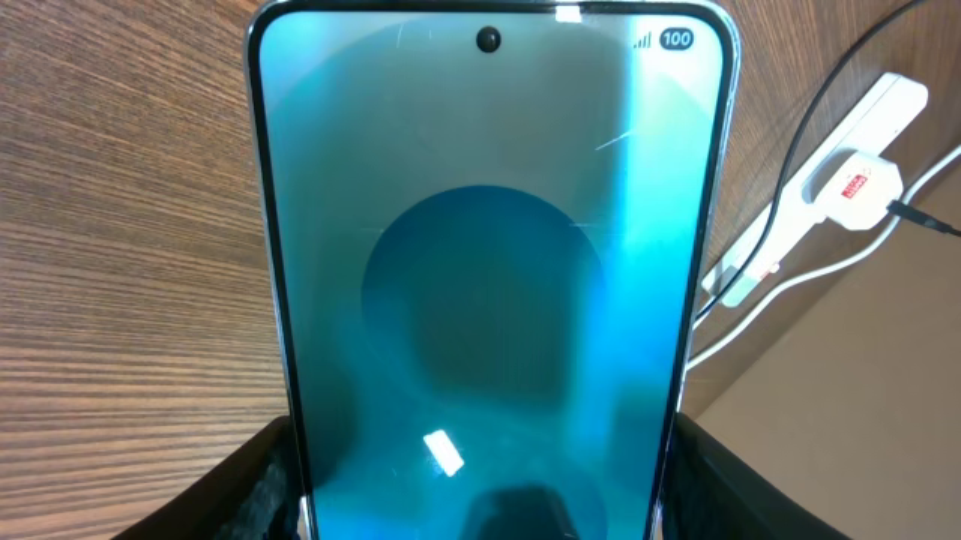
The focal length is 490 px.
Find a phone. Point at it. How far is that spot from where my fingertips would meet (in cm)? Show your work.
Where the fingertips would meet: pixel (476, 443), depth: about 9.5 cm
Phone: pixel (491, 134), depth: about 7.4 cm
Ahead = object depth - fingertip depth = 7.4 - 9.5 = -2.1 cm
Right of the fingertips: about 0.2 cm
Down from the fingertips: about -5.4 cm
Straight-line distance = sqrt(ahead^2 + right^2 + down^2) = sqrt((-2.1)^2 + 0.2^2 + (-5.4)^2) = 5.8 cm
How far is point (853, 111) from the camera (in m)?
0.356
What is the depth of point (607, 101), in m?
0.072
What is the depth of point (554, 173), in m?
0.076
